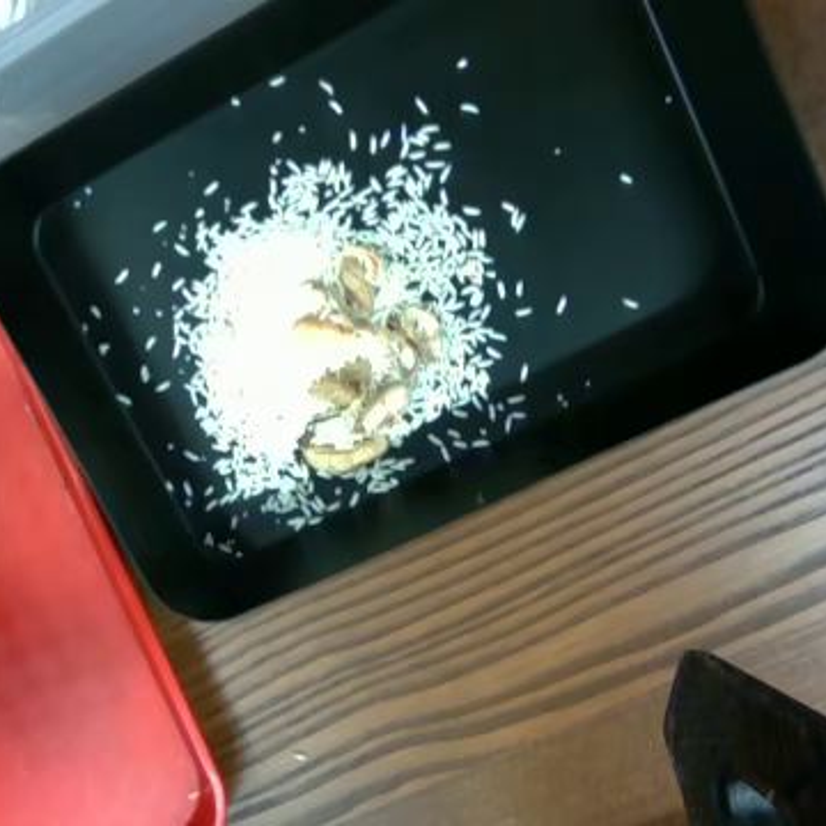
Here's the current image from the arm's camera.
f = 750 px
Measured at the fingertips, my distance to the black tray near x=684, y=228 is 25.2 cm.
